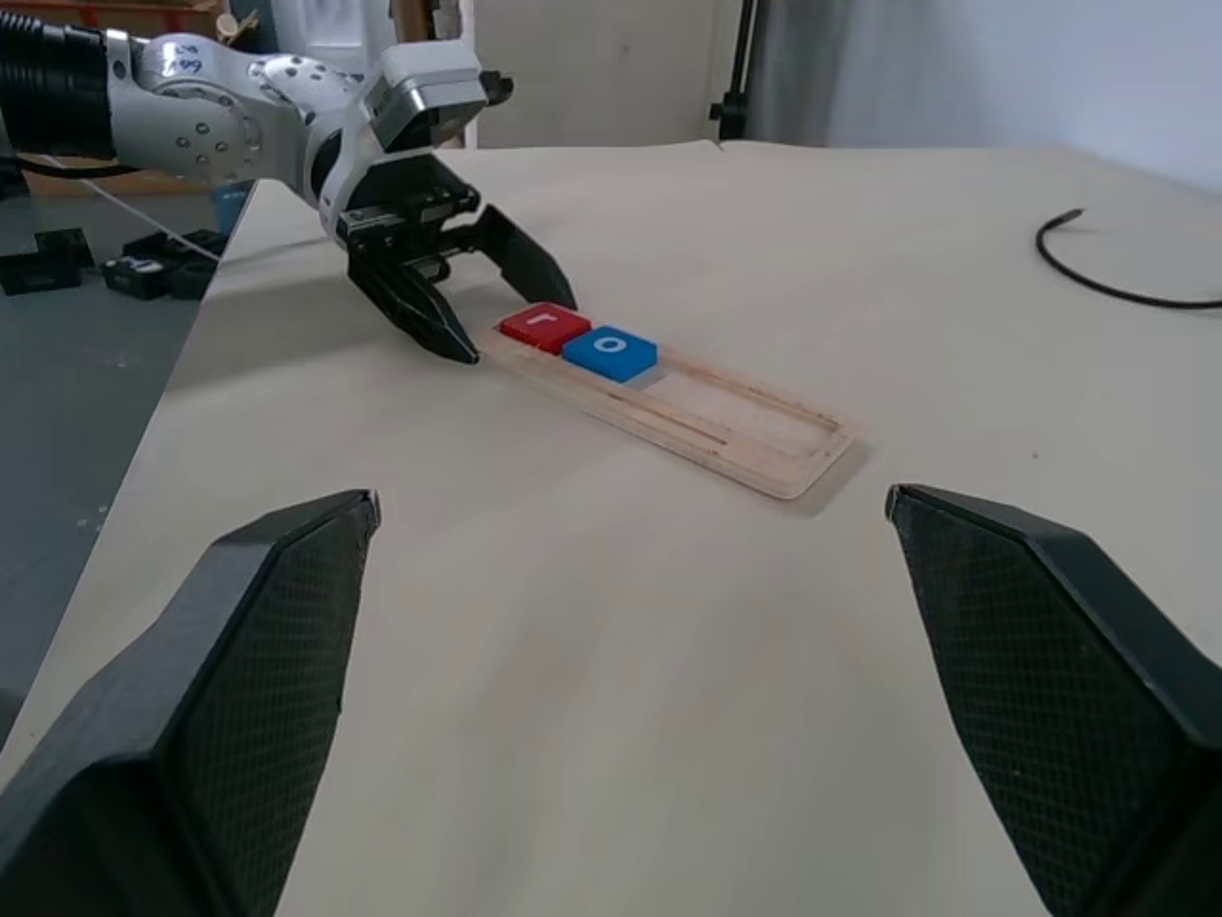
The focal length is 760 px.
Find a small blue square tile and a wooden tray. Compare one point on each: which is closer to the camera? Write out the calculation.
Small blue square tile: at (608, 352), depth ≈ 33.3 cm
Wooden tray: at (753, 434), depth ≈ 29.4 cm
Compare the depths: 29.4 < 33.3
Closer: wooden tray
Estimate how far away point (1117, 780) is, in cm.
6.1
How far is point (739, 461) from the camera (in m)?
0.279
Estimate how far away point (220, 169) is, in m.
0.364
